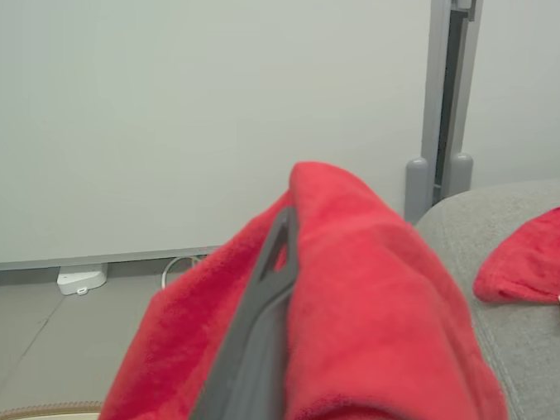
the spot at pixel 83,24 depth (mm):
610
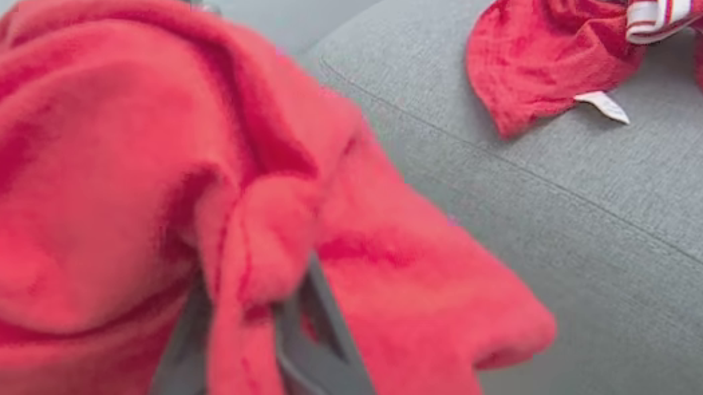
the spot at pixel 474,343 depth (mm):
100
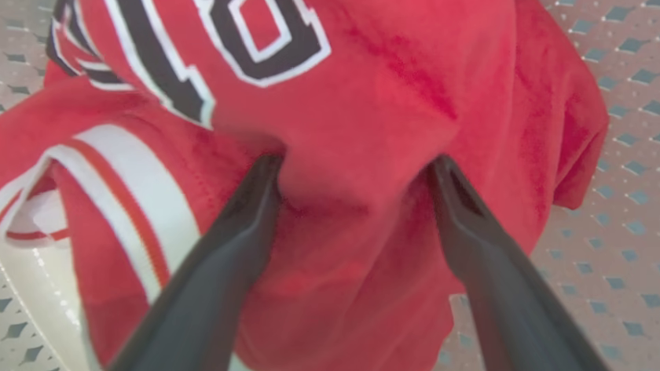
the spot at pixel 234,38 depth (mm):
100
